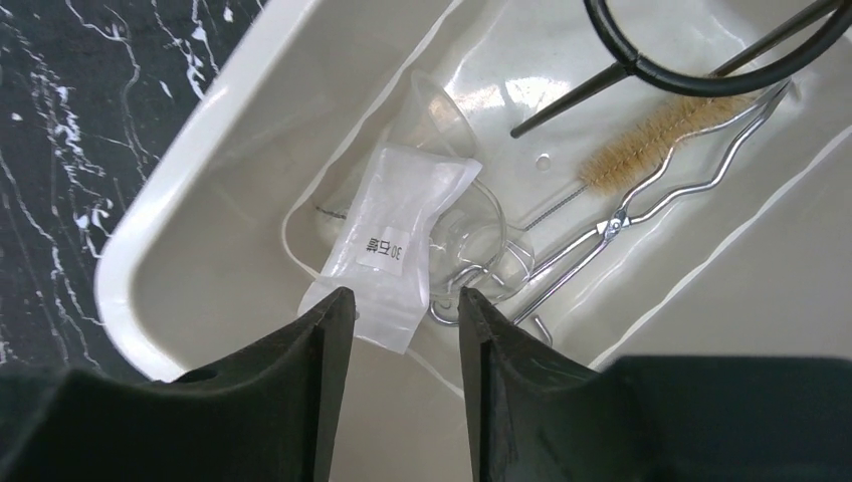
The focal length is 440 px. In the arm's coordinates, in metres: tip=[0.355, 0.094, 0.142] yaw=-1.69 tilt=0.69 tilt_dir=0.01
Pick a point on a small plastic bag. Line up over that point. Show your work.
Small plastic bag: at (415, 181)
Spot straight below the gripper: (415, 272)
Error right in the image ≈ -0.003 m
Error up in the image ≈ 0.037 m
Image right, in the arm's axes = (cos(yaw), sin(yaw)) = (cos(-1.69), sin(-1.69)) = (-0.119, -0.993)
Image up, in the arm's axes = (-sin(yaw), cos(yaw)) = (0.993, -0.119)
Move = error right × image right + error up × image up = -0.003 × (-0.119, -0.993) + 0.037 × (0.993, -0.119) = (0.037, -0.001) m
Goal = tip + move = (0.355, 0.094) + (0.037, -0.001) = (0.392, 0.093) m
Length of the move = √(0.037² + (-0.001)²) = 0.037 m
Lined up already (within 0.02 m)? 0.037 ≥ 0.02, so no
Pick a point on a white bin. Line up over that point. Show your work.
White bin: at (728, 283)
Spot straight below the gripper: (415, 272)
Error right in the image ≈ 0.144 m
Error up in the image ≈ -0.011 m
Image right, in the arm's axes = (cos(yaw), sin(yaw)) = (cos(-1.69), sin(-1.69)) = (-0.119, -0.993)
Image up, in the arm's axes = (-sin(yaw), cos(yaw)) = (0.993, -0.119)
Move = error right × image right + error up × image up = 0.144 × (-0.119, -0.993) + (-0.011) × (0.993, -0.119) = (-0.028, -0.142) m
Goal = tip + move = (0.355, 0.094) + (-0.028, -0.142) = (0.327, -0.048) m
Length of the move = √((-0.028)² + (-0.142)²) = 0.145 m
Lined up already (within 0.02 m)? 0.145 ≥ 0.02, so no
